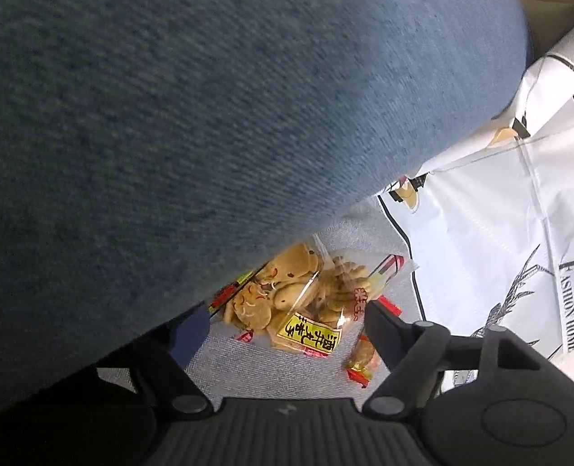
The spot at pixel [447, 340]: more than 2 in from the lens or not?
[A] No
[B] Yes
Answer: [B]
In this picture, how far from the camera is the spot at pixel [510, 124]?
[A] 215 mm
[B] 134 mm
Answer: [A]
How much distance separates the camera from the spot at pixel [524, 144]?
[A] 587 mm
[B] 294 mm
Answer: [B]
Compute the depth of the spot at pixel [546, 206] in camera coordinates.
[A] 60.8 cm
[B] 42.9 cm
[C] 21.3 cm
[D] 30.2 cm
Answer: [D]
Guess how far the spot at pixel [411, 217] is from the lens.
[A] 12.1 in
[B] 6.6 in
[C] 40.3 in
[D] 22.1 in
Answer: [A]
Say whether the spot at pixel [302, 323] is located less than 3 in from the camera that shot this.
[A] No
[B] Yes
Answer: [A]
